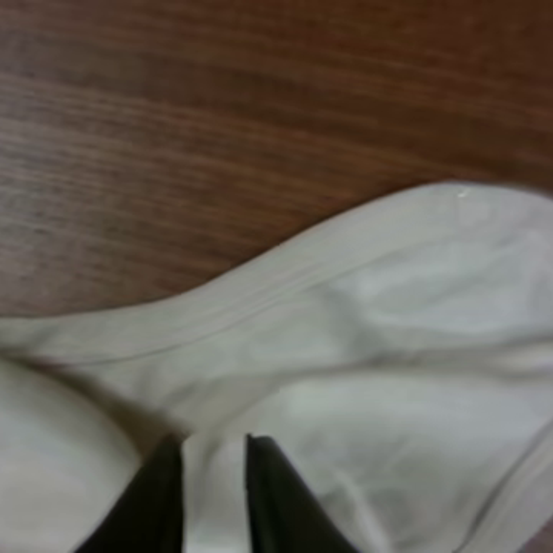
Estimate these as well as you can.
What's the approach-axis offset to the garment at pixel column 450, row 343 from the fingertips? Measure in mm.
41 millimeters
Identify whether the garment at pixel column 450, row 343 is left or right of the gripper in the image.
right
